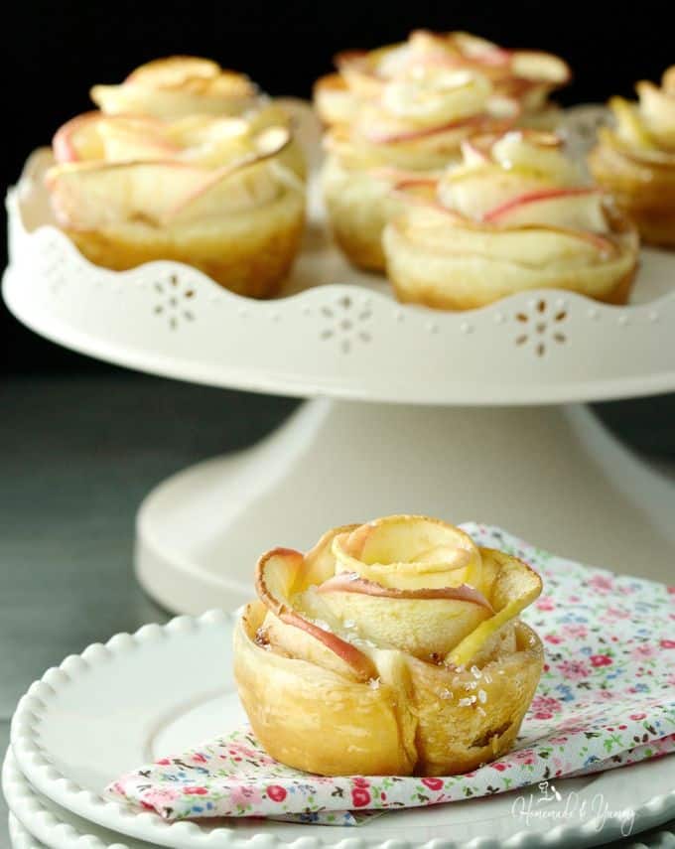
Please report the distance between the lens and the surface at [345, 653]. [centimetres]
~65.8 cm
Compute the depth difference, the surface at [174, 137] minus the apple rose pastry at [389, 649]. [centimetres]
~30.1 cm
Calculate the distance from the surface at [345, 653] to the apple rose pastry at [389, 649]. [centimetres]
~1.2 cm
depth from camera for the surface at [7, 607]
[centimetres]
~96.5 cm
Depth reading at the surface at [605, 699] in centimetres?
~69.8 cm
